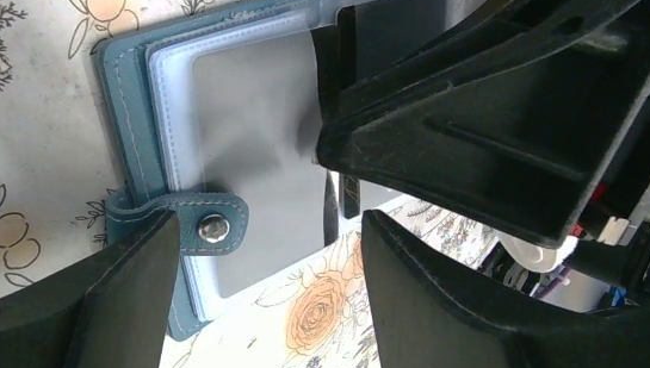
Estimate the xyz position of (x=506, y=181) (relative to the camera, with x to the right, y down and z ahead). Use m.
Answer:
(0.057, -0.001, 0.169)

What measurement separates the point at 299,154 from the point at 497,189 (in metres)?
0.065

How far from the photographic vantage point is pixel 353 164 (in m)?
0.164

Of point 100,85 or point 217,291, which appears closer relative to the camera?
point 100,85

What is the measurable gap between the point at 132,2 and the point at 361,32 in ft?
0.270

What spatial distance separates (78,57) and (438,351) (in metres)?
0.102

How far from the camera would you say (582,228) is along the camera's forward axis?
0.170 meters

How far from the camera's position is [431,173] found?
0.167 metres

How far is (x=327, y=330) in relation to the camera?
24.8cm

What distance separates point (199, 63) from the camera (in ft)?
0.445

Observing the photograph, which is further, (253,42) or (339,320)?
(339,320)

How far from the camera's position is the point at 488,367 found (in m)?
0.065

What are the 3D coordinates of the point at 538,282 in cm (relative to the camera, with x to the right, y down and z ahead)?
(17.9, 8.3, 45.5)

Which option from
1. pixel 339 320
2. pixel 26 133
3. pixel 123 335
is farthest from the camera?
pixel 339 320

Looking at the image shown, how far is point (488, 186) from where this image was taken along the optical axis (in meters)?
0.170

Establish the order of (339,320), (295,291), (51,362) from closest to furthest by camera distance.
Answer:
1. (51,362)
2. (295,291)
3. (339,320)

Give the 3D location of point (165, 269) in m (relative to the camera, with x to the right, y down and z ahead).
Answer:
(-0.040, 0.022, 0.127)

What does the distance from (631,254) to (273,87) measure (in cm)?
35.5

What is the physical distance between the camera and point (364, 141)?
16.1cm

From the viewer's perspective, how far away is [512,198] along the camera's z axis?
169 mm

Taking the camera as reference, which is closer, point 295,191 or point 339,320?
point 295,191

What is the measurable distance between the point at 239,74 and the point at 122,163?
0.042 meters

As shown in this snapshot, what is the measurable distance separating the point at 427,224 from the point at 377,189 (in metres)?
0.080
